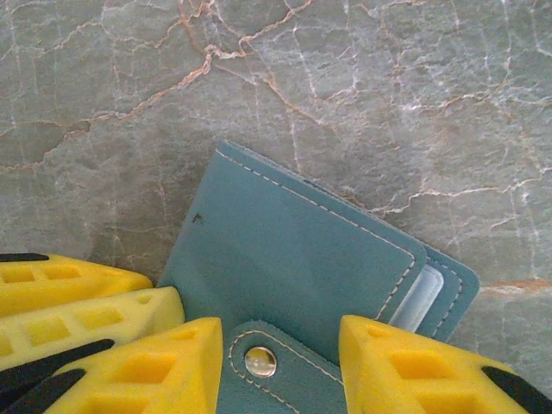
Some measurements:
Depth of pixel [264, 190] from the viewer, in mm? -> 96 millimetres
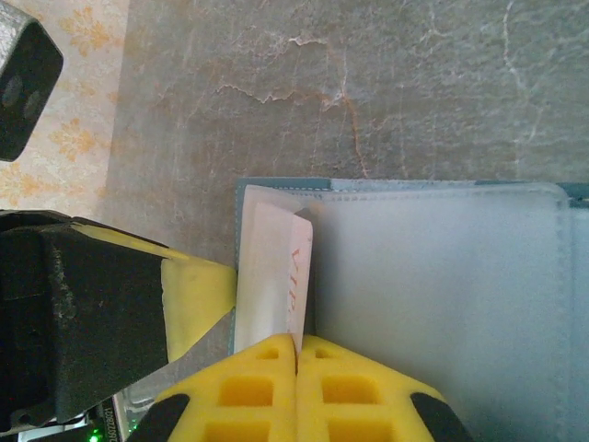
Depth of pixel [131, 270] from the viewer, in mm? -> 108 millimetres
